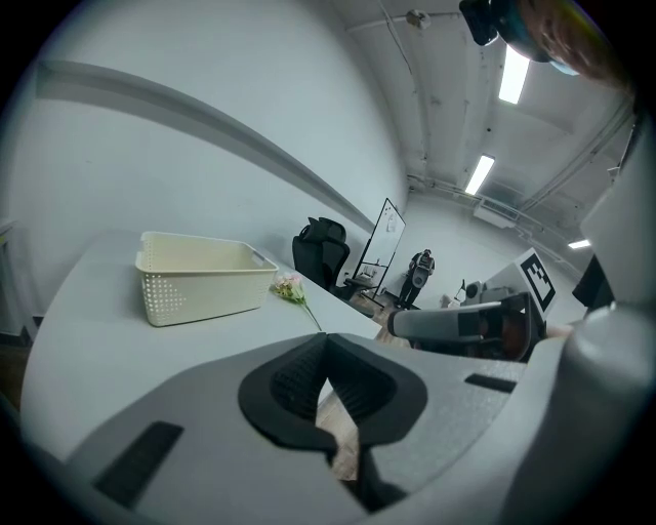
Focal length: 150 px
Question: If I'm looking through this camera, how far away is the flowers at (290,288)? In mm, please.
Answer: about 569 mm

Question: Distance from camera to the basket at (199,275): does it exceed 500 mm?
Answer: no

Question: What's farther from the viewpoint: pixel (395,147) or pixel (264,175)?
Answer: pixel (395,147)

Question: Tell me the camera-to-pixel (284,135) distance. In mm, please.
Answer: about 905 mm

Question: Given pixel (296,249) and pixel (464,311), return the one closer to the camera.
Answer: pixel (464,311)

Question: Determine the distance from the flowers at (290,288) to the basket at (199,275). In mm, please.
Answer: about 339 mm

